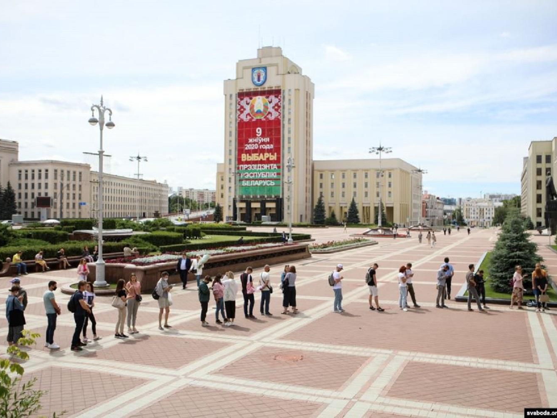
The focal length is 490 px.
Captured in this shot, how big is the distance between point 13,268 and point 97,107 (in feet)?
34.9

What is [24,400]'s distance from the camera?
4656 mm

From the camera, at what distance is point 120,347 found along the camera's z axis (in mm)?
11803

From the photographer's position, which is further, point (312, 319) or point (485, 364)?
point (312, 319)

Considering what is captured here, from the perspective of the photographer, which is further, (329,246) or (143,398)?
(329,246)

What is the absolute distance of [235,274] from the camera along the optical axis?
2564 cm

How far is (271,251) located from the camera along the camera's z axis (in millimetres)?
30528

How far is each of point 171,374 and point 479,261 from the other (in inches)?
1069

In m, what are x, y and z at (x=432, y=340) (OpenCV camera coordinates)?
(3.94, 3.36, 12.47)

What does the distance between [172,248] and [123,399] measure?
24.9 m

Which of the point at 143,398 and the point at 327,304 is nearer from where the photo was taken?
the point at 143,398

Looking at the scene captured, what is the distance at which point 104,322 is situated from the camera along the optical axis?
1456 centimetres

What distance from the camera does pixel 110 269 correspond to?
21.0 metres

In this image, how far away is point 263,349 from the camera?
11.6m

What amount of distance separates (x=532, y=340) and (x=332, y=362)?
18.4ft

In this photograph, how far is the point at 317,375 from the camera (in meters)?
9.72

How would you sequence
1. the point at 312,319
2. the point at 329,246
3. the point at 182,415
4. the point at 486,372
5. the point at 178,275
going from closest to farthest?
the point at 182,415
the point at 486,372
the point at 312,319
the point at 178,275
the point at 329,246

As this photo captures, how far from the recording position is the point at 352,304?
17.6 metres

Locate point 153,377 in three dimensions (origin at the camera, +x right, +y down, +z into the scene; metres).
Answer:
(-2.48, 3.33, 9.57)

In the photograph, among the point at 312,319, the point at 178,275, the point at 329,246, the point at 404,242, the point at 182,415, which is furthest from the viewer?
the point at 404,242

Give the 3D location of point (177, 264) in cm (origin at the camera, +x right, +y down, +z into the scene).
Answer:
(-454, 249, 2178)

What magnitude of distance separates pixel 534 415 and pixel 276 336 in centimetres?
660

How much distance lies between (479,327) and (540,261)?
7163 mm
